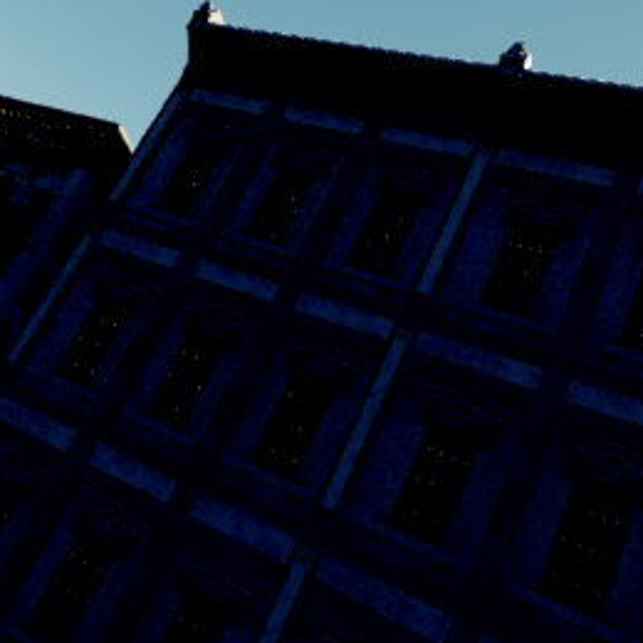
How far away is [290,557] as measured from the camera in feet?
30.4

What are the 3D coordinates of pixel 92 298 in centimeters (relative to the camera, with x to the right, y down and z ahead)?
(-346, -35, 1142)

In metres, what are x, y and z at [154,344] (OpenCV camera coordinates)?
(-2.38, 0.32, 10.85)

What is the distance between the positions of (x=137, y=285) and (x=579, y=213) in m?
5.99

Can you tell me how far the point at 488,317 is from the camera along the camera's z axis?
1044 centimetres

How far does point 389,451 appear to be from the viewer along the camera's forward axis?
32.5ft

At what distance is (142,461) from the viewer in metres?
10.0

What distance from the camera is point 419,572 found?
9.24 metres

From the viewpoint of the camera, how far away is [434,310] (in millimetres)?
10671

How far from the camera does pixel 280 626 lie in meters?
8.95

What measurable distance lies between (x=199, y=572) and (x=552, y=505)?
399cm

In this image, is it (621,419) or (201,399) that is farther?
(201,399)

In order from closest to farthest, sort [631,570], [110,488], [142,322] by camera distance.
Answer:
[631,570] → [110,488] → [142,322]

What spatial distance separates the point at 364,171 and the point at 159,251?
322cm

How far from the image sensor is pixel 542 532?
9.26 meters

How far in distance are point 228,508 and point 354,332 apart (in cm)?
272

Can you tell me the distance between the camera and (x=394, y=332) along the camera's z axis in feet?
34.0

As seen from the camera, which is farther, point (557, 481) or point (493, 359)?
point (493, 359)

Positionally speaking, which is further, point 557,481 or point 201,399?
point 201,399

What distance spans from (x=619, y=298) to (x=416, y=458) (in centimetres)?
314

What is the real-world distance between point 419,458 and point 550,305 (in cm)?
255

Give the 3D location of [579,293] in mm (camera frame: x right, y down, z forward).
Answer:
(2965, -380, 10312)

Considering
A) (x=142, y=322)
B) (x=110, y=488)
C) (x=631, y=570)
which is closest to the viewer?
(x=631, y=570)
